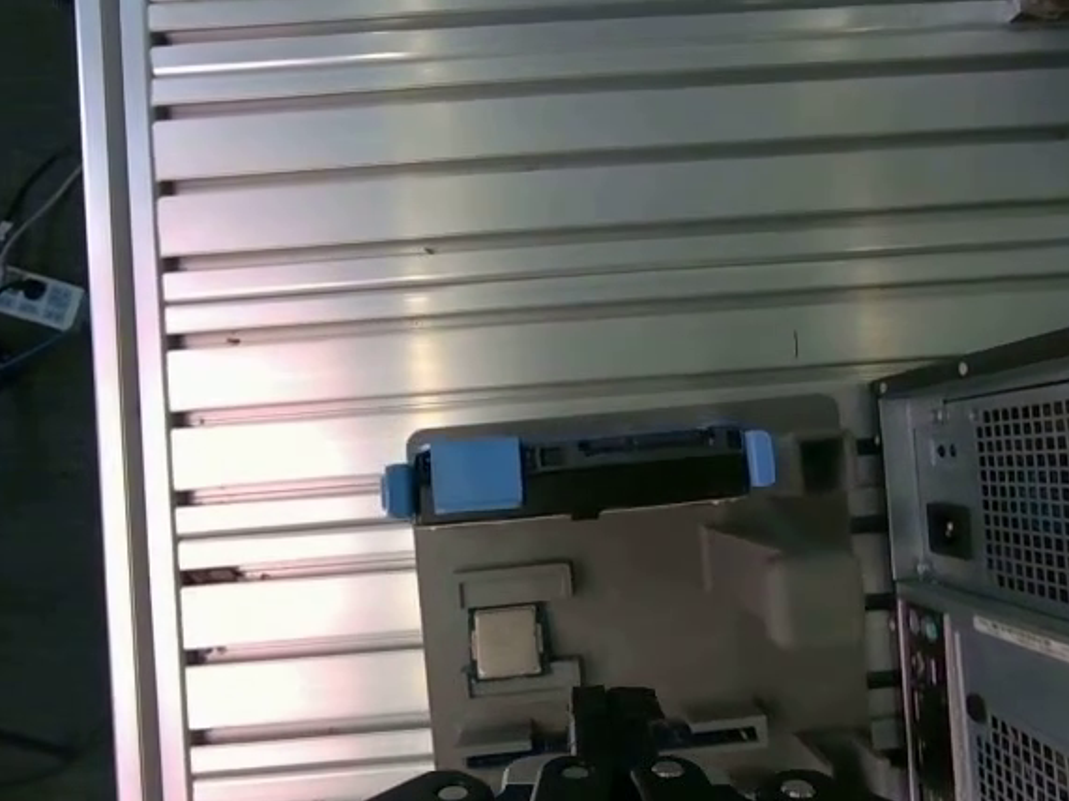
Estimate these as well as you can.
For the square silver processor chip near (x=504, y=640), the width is 3.3cm.
